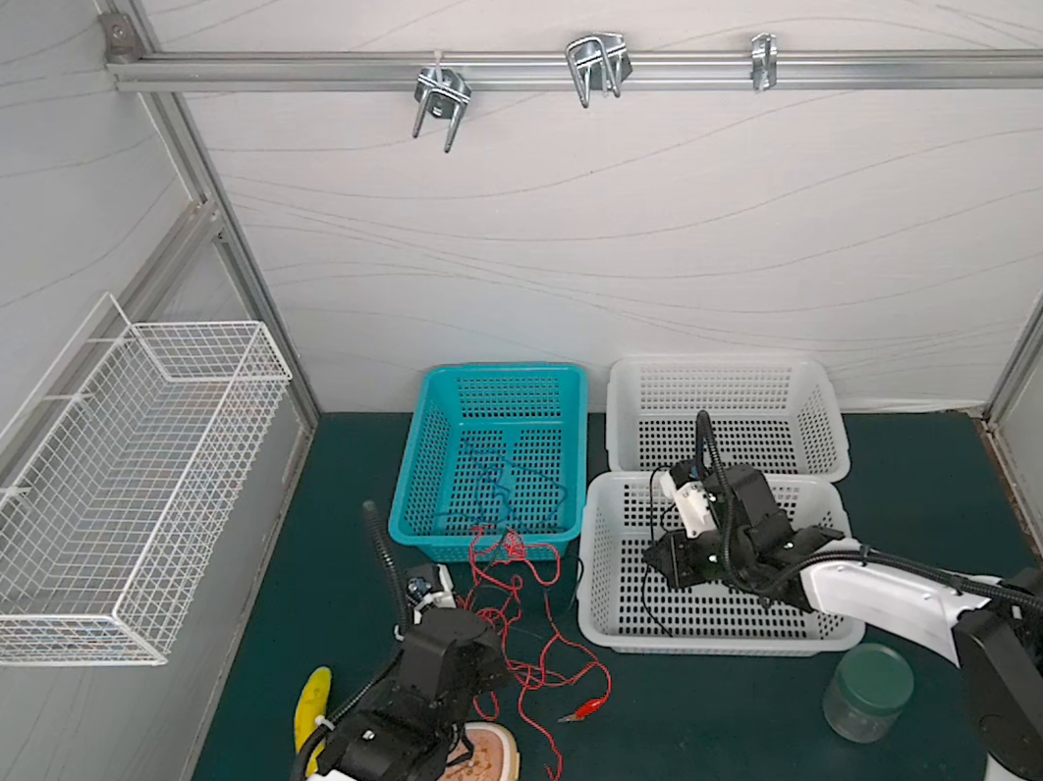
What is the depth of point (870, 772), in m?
0.893
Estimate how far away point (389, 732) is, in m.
0.580
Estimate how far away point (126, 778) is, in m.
0.794
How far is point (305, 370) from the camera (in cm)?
119.8
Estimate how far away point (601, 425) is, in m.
1.090
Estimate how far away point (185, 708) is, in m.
0.905
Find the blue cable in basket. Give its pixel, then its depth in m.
(518, 491), 1.134 m
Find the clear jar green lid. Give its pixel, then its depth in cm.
(868, 692), 81.5 cm
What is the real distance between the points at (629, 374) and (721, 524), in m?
0.481
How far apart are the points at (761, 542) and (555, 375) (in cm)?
56.3
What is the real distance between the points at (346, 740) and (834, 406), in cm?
84.5
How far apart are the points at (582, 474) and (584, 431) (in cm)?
8.6
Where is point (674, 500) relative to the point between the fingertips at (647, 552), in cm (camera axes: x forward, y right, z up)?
-6.9, 3.0, 6.9
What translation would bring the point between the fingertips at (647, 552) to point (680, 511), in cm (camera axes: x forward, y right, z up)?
-7.8, 3.7, 5.7
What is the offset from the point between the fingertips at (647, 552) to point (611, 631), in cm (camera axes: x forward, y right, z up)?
3.6, -4.8, -10.9
